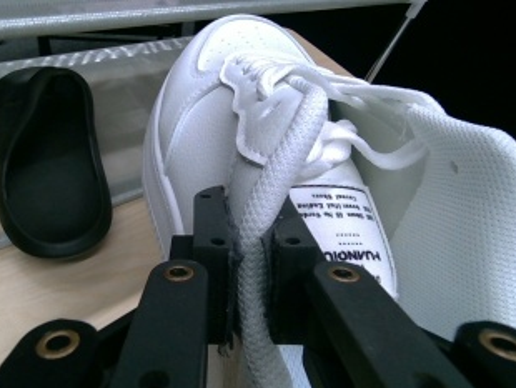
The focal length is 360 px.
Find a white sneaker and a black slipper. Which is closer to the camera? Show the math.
White sneaker: pixel (243, 134), depth ≈ 12.6 cm
Black slipper: pixel (50, 190), depth ≈ 32.0 cm
Comparison: 12.6 < 32.0
Closer to the camera: white sneaker
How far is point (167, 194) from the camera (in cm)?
17.1
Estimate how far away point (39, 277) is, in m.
0.30
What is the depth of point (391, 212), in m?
0.12
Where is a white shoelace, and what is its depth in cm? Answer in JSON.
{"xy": [305, 142], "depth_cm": 9.6}
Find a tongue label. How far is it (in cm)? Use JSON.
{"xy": [337, 210], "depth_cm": 10.6}
